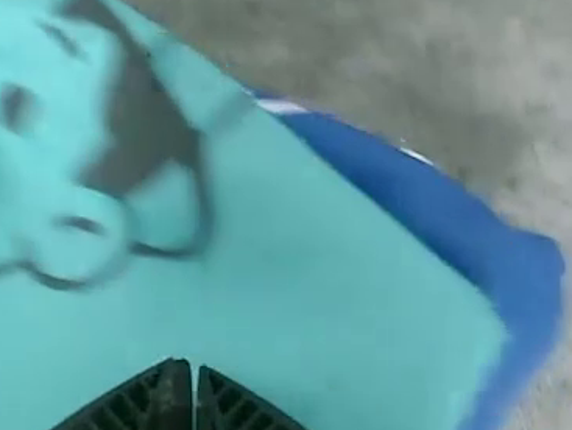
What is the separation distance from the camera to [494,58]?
198 millimetres

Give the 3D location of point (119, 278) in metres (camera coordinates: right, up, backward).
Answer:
(-0.036, -0.013, -0.147)

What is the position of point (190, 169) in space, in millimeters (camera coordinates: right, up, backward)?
(-20, 10, -148)

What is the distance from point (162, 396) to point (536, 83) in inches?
5.45

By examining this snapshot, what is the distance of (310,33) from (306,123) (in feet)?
0.121

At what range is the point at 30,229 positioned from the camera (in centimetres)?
14.7

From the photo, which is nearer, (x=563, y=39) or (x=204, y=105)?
(x=204, y=105)

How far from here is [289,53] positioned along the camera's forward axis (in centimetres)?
18.8

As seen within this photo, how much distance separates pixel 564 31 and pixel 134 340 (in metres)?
0.143

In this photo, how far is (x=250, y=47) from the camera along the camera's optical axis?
7.32 inches

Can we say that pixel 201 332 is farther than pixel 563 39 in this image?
No

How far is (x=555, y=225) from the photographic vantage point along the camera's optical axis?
203 millimetres

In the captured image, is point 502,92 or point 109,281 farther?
point 502,92

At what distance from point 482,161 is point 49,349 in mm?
124

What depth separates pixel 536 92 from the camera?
20.0 centimetres

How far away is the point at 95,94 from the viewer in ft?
0.479

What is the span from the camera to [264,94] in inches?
7.28

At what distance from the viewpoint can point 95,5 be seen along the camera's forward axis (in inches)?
5.79

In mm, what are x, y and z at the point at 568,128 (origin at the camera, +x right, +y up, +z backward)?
(77, 23, -202)

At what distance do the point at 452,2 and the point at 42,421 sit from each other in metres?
0.148

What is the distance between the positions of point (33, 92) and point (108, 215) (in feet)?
0.097
